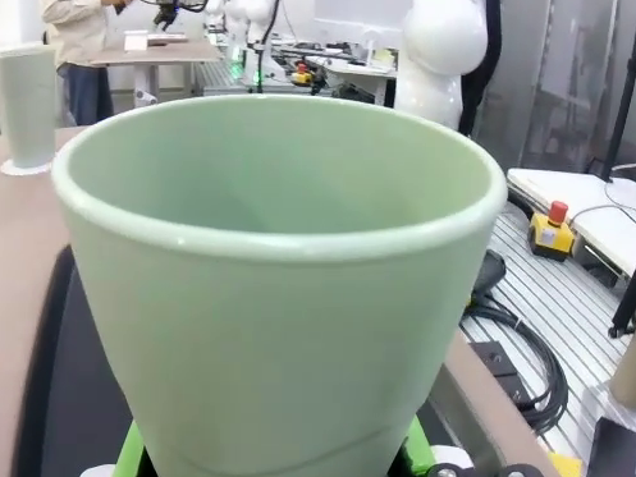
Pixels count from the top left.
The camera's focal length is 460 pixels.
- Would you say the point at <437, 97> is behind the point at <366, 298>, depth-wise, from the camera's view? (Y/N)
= Y
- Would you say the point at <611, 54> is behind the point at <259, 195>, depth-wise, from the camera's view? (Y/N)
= Y
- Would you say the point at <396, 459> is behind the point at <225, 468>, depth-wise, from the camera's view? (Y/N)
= Y
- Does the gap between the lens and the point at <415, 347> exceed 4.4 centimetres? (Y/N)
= Y
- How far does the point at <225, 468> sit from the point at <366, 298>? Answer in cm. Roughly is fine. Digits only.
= 5
